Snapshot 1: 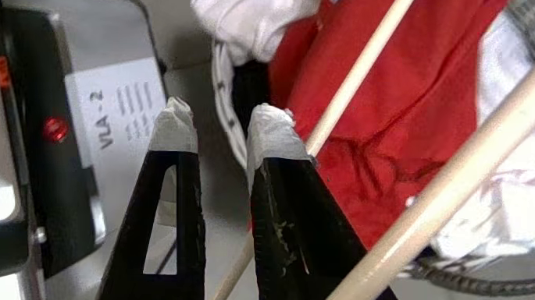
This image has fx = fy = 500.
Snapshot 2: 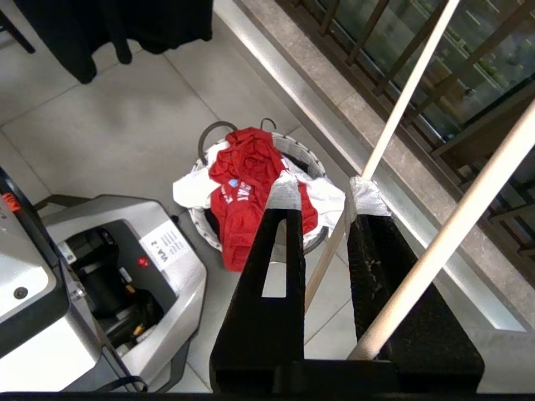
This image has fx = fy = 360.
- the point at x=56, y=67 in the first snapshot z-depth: 512 millimeters.
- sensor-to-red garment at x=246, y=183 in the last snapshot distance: 896 millimeters.
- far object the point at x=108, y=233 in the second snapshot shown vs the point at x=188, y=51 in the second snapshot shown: The point at x=188, y=51 in the second snapshot shown.
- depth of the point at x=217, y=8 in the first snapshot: 464 millimeters.
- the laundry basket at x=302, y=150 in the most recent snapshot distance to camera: 1005 millimeters.
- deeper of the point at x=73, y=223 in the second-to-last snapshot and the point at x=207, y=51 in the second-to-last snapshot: The point at x=207, y=51 in the second-to-last snapshot.
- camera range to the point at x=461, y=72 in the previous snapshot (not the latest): 462 millimeters.
